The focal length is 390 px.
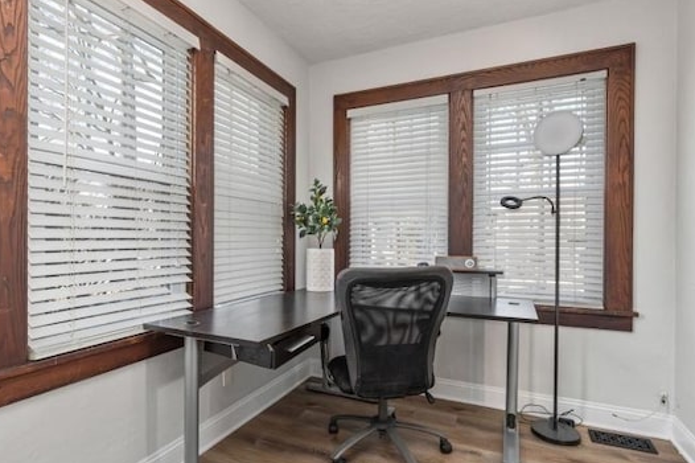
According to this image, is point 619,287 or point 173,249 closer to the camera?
point 173,249

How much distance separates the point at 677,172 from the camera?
2400mm

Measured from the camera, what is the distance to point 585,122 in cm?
265

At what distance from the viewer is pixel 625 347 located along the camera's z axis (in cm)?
250

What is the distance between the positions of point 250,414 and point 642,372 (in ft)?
8.06

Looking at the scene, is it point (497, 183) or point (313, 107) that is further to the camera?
point (313, 107)

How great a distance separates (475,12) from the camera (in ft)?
8.72

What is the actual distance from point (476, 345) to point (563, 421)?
26.2 inches

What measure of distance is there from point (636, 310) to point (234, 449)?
255 cm

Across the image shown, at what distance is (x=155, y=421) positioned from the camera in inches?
70.6

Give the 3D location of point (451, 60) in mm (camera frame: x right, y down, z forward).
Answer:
(751, -1253, 2940)

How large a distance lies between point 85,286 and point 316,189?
5.97ft

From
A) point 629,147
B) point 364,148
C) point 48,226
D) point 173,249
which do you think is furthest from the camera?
point 364,148

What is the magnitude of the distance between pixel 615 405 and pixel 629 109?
6.04ft

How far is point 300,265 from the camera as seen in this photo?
3.21 metres

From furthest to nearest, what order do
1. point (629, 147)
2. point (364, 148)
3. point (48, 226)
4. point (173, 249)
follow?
point (364, 148) → point (629, 147) → point (173, 249) → point (48, 226)

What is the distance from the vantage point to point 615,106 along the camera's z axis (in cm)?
255

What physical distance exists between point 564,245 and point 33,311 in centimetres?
291

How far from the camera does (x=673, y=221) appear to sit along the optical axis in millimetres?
2421

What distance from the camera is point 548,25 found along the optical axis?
2.70m

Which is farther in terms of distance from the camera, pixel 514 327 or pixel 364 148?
pixel 364 148

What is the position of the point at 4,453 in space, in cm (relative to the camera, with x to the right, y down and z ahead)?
(-117, 75, 121)

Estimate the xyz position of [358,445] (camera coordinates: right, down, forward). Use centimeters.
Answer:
(6, 122, 217)
